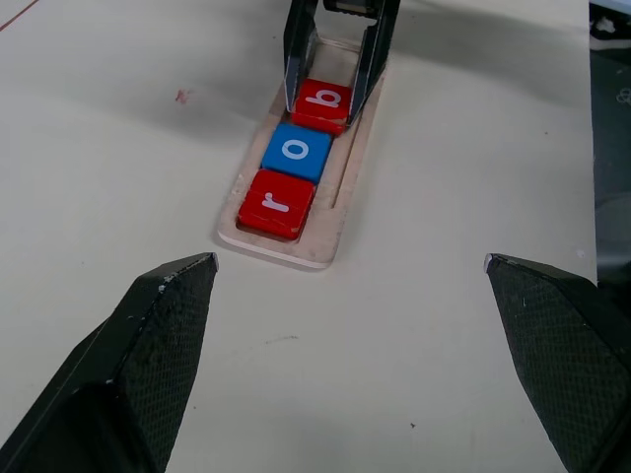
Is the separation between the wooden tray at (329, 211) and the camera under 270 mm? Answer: yep
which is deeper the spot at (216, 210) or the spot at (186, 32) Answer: the spot at (186, 32)
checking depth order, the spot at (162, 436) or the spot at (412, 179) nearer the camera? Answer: the spot at (162, 436)
